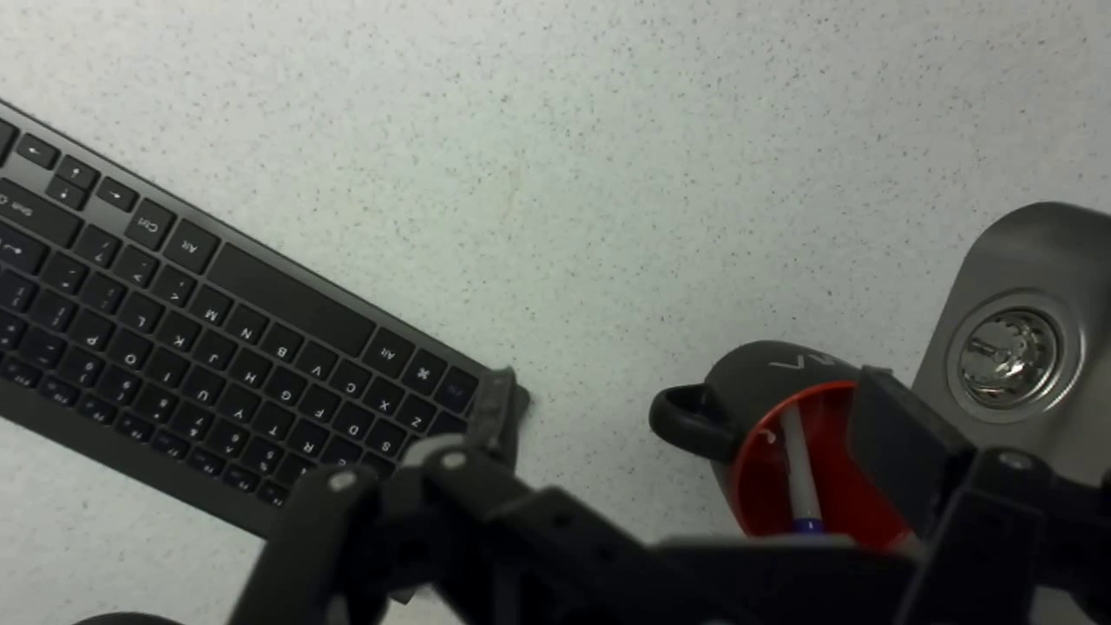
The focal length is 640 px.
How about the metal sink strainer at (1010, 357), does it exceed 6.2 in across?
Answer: no
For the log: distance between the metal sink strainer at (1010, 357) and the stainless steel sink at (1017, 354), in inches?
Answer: about 0.2 in
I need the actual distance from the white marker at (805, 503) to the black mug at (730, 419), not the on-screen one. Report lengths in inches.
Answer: about 1.9 in
